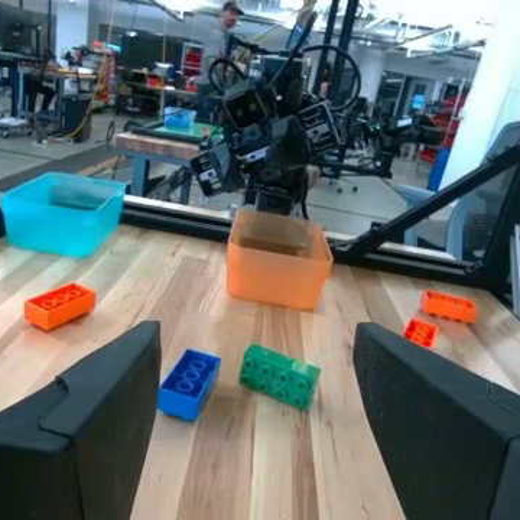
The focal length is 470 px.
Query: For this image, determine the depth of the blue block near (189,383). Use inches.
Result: That's 14 inches.
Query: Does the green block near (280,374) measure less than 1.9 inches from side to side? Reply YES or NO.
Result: YES
